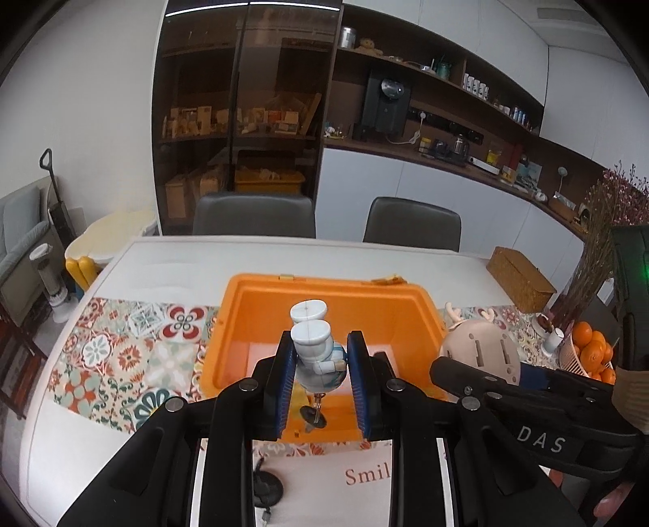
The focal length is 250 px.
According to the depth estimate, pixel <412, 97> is 120 centimetres from the camera.
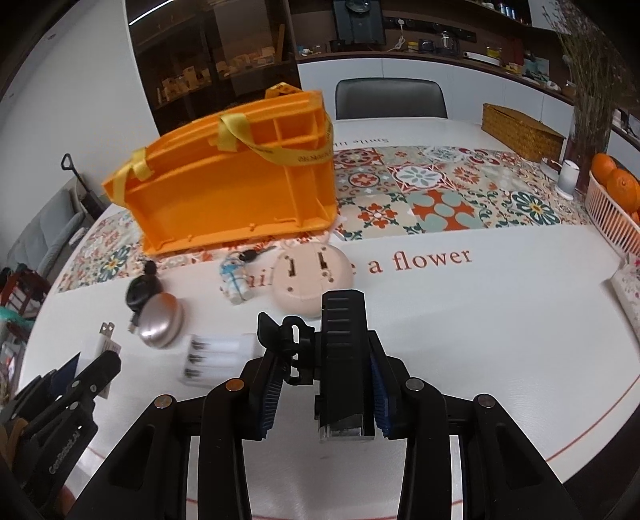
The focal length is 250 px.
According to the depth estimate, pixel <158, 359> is 20 centimetres from the camera.
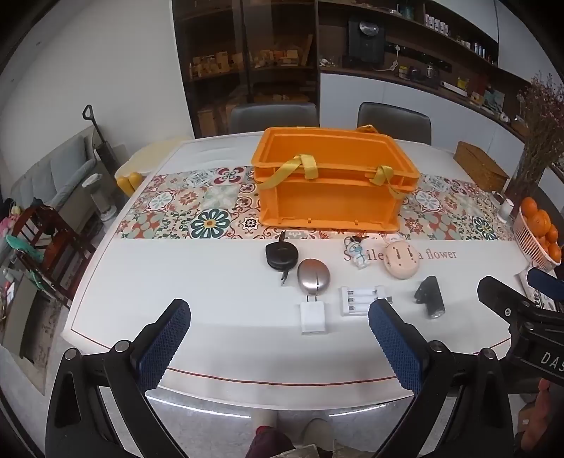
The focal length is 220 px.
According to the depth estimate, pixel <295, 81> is 142 centimetres from the camera.
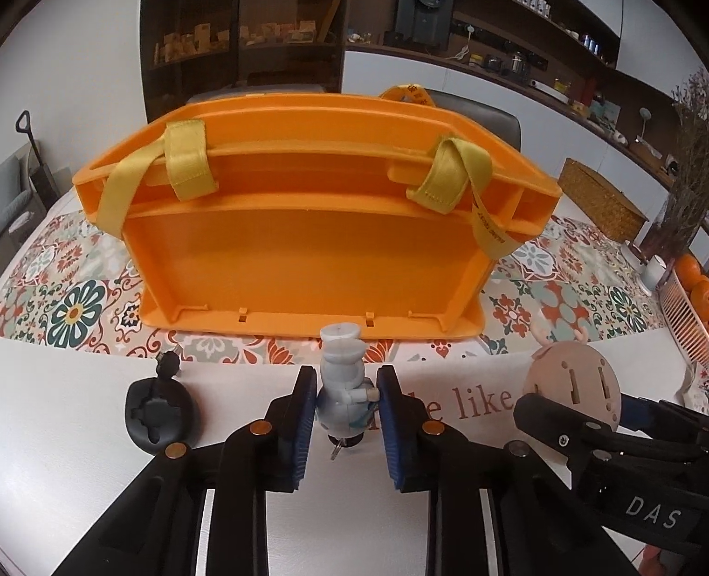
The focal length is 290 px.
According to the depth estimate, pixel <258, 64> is 114 centimetres from the camera.
